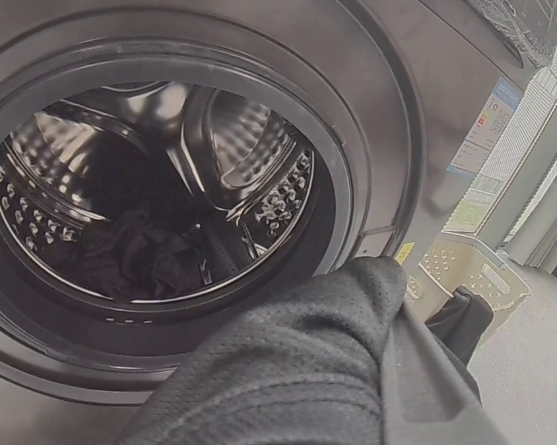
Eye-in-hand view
Which one's nearer, the spot at pixel (521, 138) or the spot at pixel (476, 140)?
The spot at pixel (476, 140).
how far is the spot at pixel (183, 341) from the spot at pixel (415, 186) in real life
29.3 centimeters.
I want to know how far the spot at pixel (415, 186) is from the camera.
31.8 centimeters.
If you measured straight from the spot at pixel (84, 163) to the spot at pixel (476, 140) with a ruler, what would you get?
53.9 centimeters.
What distance separates the spot at pixel (105, 35) from the camera?
16.1 centimeters.
Check whether the distance from the camera to the spot at pixel (479, 91) exceeds 20 centimeters.
Yes.
Of the spot at pixel (183, 341) and the spot at pixel (84, 163), which is a longer way from the camera?
The spot at pixel (84, 163).
